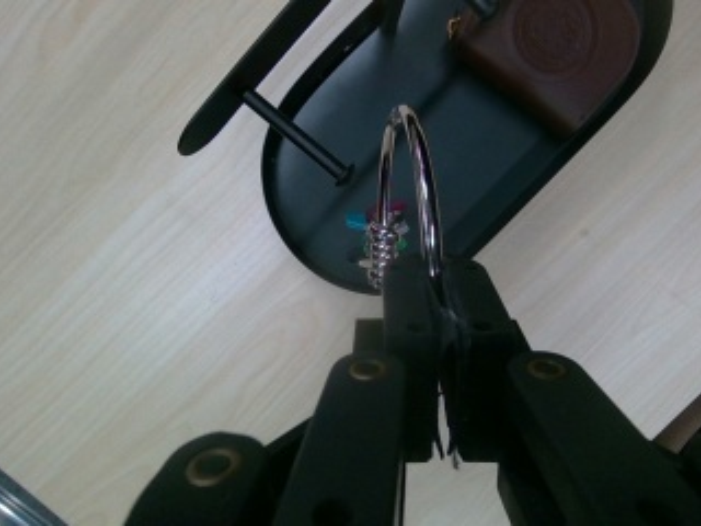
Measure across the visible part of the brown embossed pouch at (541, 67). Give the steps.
Physical size ~ 9.9 cm
Opposite edges: (469, 67), (629, 67)
Size in the image = 629 - 469 = 160 px
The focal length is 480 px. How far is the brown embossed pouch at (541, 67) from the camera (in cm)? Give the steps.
Distance = focal length * physical size / size in the image = 480 * 9.9 / 160 = 29.7 cm
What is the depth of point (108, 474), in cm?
33.5
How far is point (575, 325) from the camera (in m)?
0.339
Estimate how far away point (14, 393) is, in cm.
32.4
